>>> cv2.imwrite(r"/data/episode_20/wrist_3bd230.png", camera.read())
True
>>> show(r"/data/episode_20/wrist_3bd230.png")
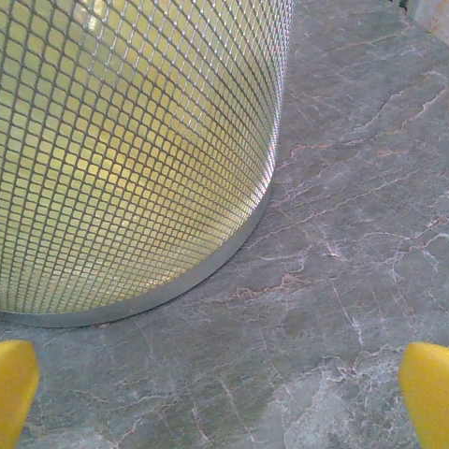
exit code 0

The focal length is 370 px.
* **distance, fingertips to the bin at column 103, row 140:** 0.067 meters.
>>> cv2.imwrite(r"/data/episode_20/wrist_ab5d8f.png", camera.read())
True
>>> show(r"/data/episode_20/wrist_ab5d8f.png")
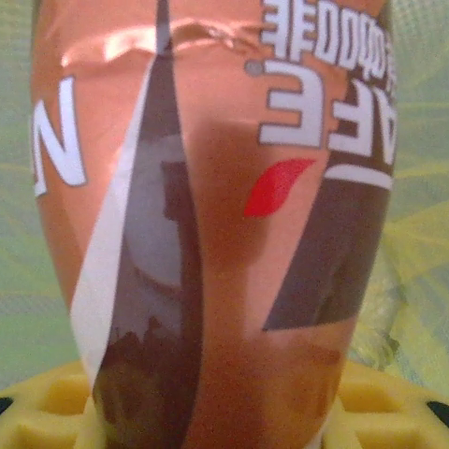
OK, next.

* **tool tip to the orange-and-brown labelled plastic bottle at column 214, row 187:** 0.063 meters.
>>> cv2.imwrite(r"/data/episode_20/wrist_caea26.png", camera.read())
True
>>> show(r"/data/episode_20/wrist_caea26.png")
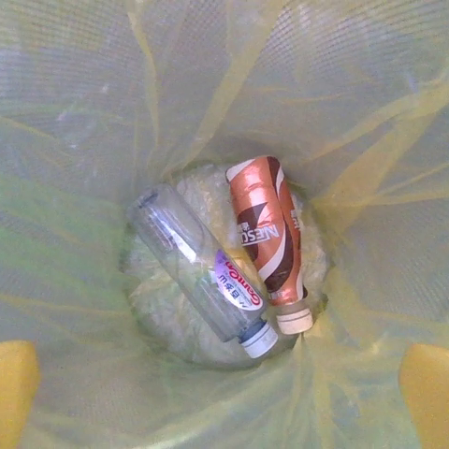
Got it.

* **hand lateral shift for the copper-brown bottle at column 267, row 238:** Right by 0.044 meters.
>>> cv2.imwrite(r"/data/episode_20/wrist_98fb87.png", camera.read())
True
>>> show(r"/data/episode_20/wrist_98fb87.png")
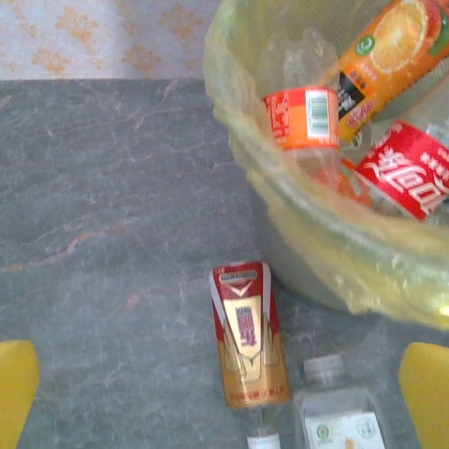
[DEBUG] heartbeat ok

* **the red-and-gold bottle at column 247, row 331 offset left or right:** Right by 0.028 meters.
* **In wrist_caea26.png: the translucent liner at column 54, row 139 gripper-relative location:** Left by 0.101 meters, up by 0.020 meters, forward by 0.154 meters.
